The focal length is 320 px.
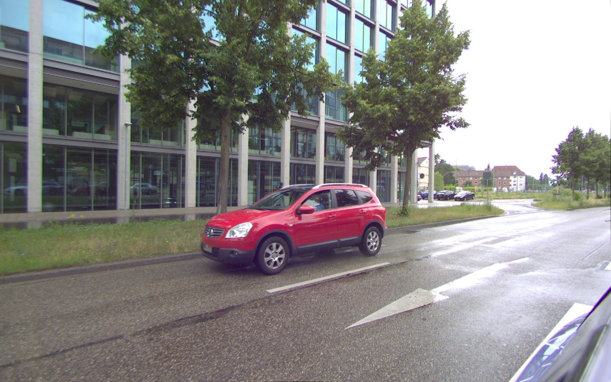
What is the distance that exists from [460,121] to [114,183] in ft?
68.6

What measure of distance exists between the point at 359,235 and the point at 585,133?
49.6 metres

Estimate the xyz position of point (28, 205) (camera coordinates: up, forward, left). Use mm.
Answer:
(-816, 14791, 12767)

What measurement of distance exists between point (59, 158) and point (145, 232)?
11588mm

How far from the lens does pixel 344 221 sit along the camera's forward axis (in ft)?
21.9

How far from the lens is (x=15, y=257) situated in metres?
5.77

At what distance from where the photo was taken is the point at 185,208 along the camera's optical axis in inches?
742

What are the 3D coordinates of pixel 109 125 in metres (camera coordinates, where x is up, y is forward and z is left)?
(3.72, 19.88, 12.09)

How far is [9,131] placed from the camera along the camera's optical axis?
15.8 m

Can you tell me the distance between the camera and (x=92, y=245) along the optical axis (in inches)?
269

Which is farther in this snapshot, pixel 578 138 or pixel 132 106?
pixel 578 138

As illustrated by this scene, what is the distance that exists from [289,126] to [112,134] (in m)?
12.1

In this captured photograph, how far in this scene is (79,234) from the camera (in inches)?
326

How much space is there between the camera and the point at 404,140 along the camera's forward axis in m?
16.6

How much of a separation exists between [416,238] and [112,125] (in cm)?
1928

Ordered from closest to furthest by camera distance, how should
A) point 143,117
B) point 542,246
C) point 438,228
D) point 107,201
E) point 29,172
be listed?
point 542,246, point 143,117, point 438,228, point 29,172, point 107,201

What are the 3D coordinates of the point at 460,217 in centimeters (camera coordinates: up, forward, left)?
(-146, 1599, -804)

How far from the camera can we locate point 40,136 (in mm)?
16471

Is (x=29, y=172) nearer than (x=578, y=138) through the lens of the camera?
Yes

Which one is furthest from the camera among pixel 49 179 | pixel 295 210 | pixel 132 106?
pixel 49 179

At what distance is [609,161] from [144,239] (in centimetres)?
6215

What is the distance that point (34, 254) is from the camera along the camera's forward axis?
240 inches

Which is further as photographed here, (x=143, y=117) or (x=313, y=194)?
(x=143, y=117)
